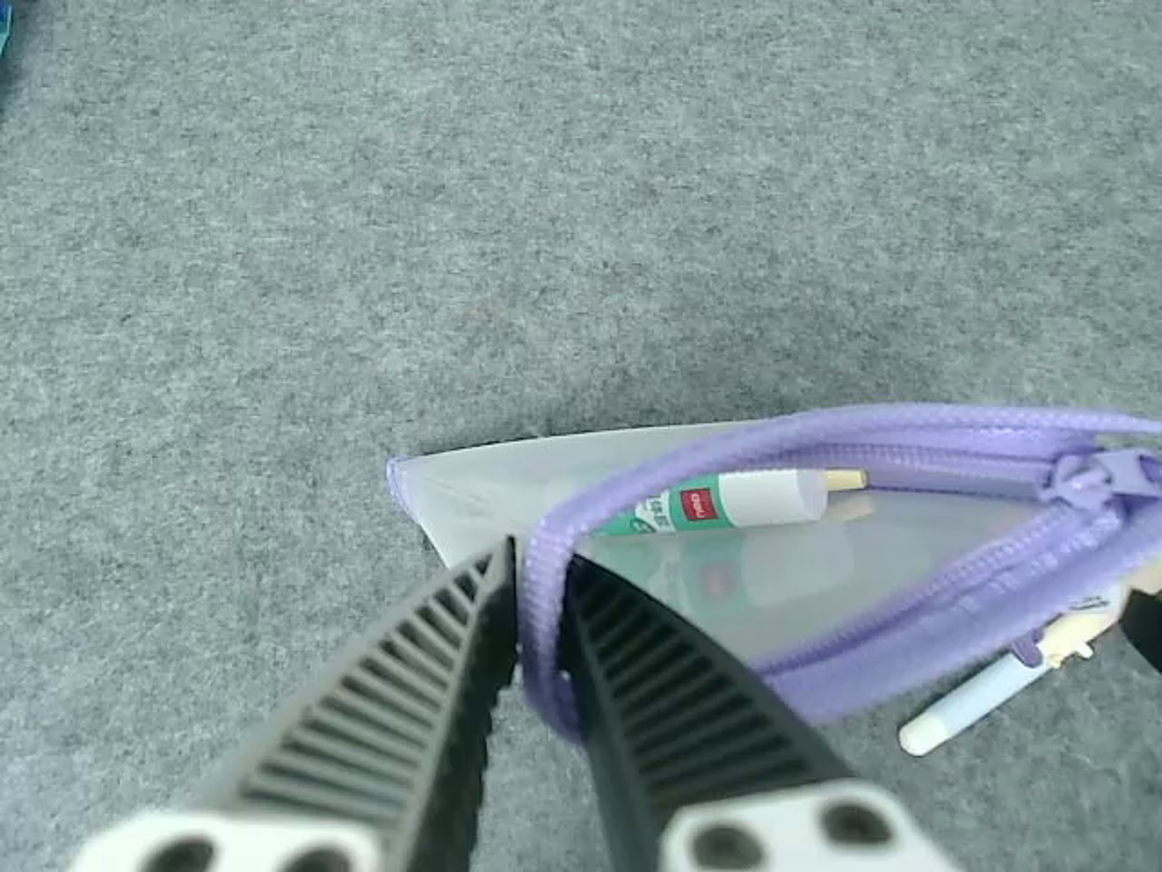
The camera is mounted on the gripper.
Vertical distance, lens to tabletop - 31.6 cm
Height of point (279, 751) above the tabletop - 22.2 cm
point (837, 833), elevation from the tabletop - 23.6 cm
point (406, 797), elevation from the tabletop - 22.8 cm
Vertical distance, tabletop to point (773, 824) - 23.8 cm
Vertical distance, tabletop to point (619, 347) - 0.0 cm
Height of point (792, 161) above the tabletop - 0.0 cm
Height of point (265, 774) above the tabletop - 22.4 cm
